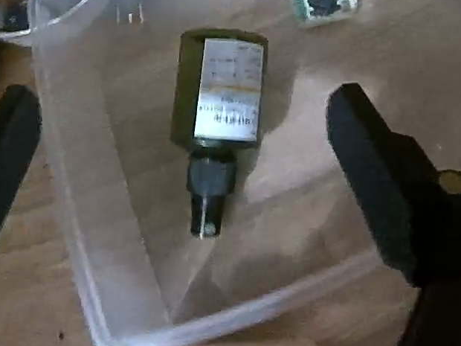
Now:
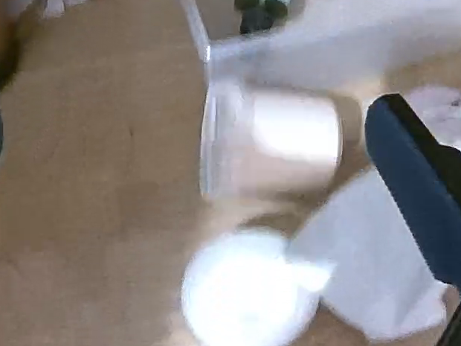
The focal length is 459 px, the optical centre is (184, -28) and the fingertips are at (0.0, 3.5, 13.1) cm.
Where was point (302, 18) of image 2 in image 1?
[288, 122]
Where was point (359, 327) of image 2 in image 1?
out of view
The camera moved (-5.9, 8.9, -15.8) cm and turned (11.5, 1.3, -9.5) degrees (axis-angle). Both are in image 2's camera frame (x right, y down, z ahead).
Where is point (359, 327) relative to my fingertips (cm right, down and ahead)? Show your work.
Match in image 1: out of view, so can't triangulate
Depth ≈ 15.3 cm
Right of the camera ≈ 8.1 cm
Down from the camera ≈ 16.5 cm
From the fingertips = (right, down, depth) − fingertips = (8.1, 16.5, 15.3) − (0.0, 3.5, 13.1) = (8.1, 13.0, 2.2) cm
Would closing now pinch that exact spot? no
